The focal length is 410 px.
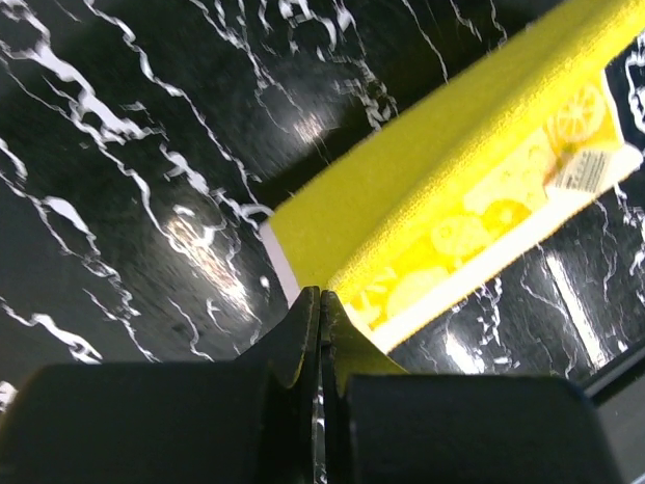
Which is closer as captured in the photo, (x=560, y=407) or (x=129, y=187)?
(x=560, y=407)

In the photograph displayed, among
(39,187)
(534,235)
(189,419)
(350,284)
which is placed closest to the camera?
(189,419)

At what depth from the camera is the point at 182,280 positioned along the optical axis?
257 mm

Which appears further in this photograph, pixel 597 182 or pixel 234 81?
pixel 597 182

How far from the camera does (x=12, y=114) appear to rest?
21.4cm

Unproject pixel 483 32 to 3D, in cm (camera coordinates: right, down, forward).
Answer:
(10.1, -13.2, 25.3)

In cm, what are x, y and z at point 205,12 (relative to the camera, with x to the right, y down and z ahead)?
(-6.3, -12.4, 21.9)

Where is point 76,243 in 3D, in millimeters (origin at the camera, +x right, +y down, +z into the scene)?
(-145, 1, 237)

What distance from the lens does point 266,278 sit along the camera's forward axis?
0.27m

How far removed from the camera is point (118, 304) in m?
0.25

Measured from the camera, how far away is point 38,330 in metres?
0.25

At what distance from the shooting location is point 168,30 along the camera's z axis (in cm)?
21.8

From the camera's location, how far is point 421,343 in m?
0.31

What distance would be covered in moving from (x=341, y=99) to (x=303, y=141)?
0.03m

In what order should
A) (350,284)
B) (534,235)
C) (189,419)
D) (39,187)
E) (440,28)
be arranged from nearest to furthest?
(189,419) < (350,284) < (39,187) < (440,28) < (534,235)

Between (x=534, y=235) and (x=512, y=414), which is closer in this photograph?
(x=512, y=414)

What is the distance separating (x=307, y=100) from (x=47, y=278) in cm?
18.8

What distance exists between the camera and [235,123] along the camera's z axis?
0.780 feet

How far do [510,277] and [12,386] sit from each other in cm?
35.0

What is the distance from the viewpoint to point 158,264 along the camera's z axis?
251 millimetres

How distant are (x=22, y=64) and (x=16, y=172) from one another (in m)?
0.06

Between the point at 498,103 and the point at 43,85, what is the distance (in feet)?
0.74

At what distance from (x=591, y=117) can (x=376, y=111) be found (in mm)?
154
